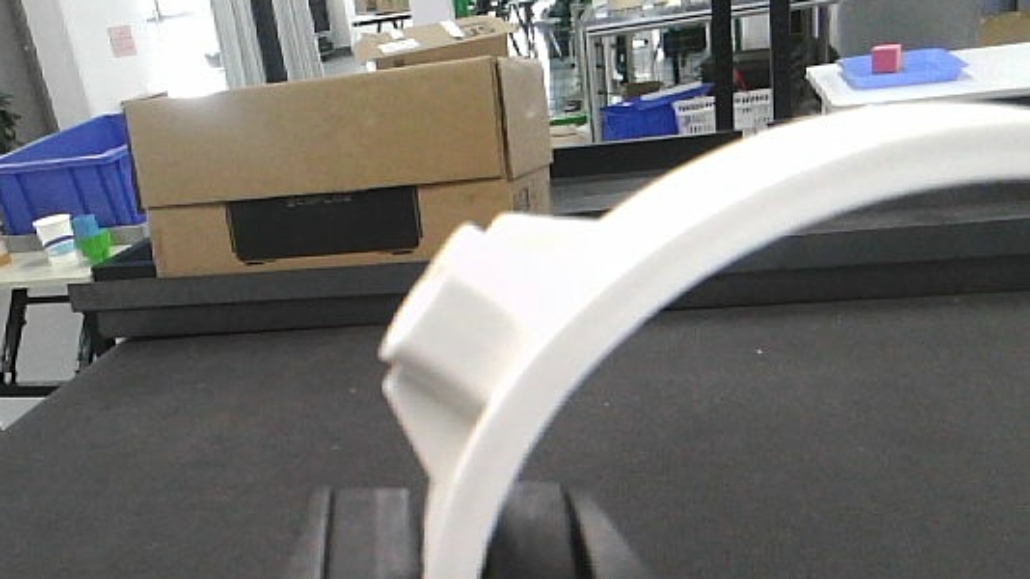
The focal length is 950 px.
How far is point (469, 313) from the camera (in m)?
0.09
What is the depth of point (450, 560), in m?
0.09
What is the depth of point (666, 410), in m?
0.81
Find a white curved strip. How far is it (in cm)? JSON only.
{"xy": [568, 288], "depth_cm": 8.5}
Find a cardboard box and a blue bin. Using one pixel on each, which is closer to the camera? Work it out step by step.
Cardboard box: at (336, 172), depth ≈ 107.3 cm
Blue bin: at (74, 172), depth ≈ 178.7 cm
Comparison: 107.3 < 178.7
Answer: cardboard box
